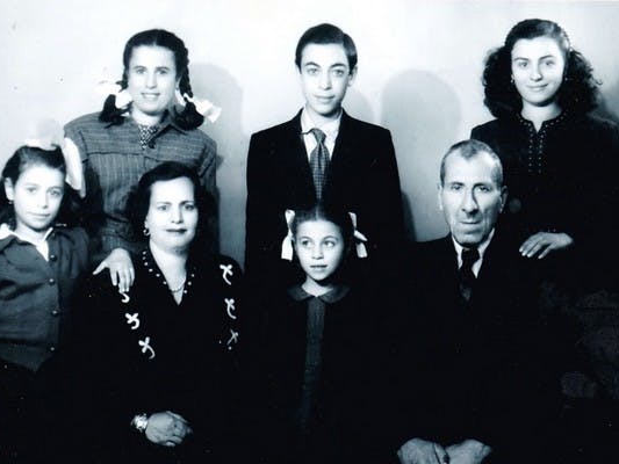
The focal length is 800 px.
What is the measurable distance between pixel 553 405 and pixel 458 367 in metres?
0.17

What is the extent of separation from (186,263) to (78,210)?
8.5 inches

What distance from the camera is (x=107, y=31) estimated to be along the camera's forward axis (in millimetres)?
1558

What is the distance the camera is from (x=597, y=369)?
4.51 ft

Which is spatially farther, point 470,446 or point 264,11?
point 264,11

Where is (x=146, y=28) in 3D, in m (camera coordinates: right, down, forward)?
(-0.32, -0.40, 1.57)

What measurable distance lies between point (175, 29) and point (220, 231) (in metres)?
0.42

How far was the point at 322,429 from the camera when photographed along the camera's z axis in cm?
133

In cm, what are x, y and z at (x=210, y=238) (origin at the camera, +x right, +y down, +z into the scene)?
(-20, 1, 163)

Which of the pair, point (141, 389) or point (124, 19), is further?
point (124, 19)

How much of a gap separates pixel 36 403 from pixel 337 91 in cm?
78

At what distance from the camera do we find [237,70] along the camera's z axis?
1639 millimetres

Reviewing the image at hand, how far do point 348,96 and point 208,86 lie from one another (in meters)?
0.30

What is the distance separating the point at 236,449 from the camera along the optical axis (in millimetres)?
1340

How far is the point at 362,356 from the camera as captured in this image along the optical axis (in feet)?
4.46

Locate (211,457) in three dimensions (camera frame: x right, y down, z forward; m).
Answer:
(-0.16, 0.37, 1.32)

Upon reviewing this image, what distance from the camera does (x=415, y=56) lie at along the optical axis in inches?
64.8

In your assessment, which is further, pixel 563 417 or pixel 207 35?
pixel 207 35

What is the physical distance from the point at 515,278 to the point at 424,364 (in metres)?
0.22

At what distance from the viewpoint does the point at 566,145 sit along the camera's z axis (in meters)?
1.53

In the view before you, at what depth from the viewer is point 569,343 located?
1372mm
